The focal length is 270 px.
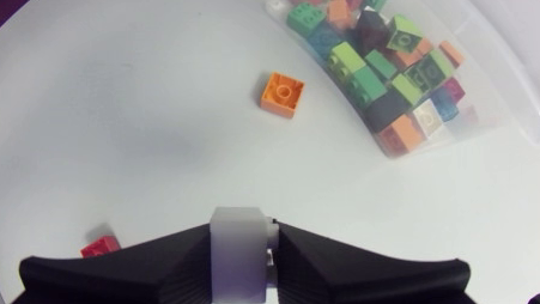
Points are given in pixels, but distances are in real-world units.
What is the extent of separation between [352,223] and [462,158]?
0.535 feet

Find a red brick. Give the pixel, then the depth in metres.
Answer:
[98,245], 0.194 metres

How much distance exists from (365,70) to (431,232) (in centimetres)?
17.3

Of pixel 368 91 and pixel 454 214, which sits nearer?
pixel 368 91

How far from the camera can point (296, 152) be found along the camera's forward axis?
0.247 metres

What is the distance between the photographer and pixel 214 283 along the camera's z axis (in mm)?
89

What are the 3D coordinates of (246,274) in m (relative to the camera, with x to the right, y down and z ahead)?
(-0.008, 0.044, 0.090)

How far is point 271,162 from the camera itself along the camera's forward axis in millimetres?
243

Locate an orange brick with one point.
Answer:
(284, 93)

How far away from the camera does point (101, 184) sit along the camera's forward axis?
0.226 meters

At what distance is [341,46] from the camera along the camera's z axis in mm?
215

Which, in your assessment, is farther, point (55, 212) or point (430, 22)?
point (55, 212)

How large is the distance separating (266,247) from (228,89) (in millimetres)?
199

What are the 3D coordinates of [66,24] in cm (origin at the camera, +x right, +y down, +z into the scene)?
(-29.0, -18.9, 28.1)

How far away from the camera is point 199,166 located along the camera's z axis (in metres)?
0.238

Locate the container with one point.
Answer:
(510,86)

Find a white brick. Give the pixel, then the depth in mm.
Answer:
(240, 253), 90 mm

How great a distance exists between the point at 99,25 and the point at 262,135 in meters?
0.266

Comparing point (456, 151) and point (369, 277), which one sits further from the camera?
point (456, 151)

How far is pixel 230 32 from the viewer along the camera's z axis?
281 millimetres

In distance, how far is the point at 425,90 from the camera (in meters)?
0.153
